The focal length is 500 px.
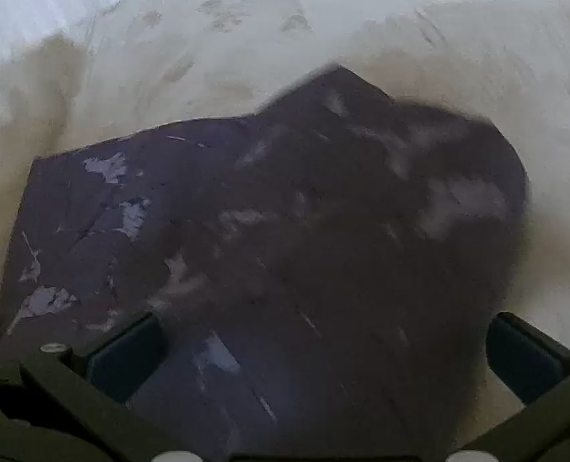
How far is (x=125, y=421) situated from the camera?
7.1 centimetres

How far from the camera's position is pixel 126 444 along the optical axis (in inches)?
2.56

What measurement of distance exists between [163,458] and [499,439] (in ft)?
0.15

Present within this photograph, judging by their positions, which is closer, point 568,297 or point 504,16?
point 568,297

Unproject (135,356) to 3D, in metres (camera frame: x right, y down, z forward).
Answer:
(-0.039, 0.033, 0.125)

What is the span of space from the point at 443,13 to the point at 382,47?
0.06 m

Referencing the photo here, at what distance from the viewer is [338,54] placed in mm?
343

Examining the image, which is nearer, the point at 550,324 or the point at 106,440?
the point at 106,440

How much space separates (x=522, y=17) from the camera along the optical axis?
0.29 metres

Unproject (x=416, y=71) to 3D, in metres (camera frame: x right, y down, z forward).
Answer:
(0.080, -0.098, 0.293)

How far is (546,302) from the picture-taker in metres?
0.16

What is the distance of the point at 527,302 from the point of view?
16.1 centimetres

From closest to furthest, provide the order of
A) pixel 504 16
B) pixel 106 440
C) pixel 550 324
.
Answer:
pixel 106 440 < pixel 550 324 < pixel 504 16

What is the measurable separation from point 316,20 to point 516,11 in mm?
172

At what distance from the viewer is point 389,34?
33.2 centimetres

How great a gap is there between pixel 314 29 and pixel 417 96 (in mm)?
153

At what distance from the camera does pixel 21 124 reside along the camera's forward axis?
0.44 metres

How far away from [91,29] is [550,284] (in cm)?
69.4

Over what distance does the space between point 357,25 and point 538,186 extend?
22.2 centimetres

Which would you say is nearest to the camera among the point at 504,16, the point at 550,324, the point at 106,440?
the point at 106,440

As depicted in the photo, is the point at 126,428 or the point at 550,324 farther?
the point at 550,324

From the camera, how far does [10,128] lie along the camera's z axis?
432 mm

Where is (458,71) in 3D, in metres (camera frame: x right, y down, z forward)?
(0.103, -0.095, 0.279)
